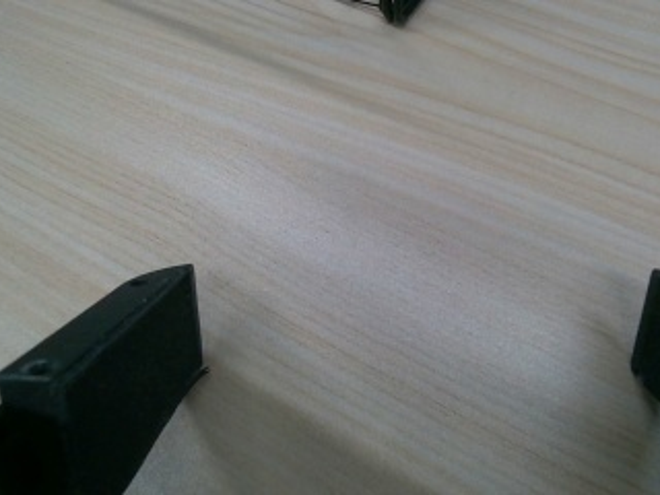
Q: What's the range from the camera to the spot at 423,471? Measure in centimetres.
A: 8.6
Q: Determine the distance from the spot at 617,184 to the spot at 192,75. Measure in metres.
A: 0.124
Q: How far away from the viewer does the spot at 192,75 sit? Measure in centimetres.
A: 13.9
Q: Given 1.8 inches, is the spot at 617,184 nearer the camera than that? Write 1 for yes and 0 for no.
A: 0
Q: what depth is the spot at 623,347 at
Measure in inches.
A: 3.6
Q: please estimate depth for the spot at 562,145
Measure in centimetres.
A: 11.5
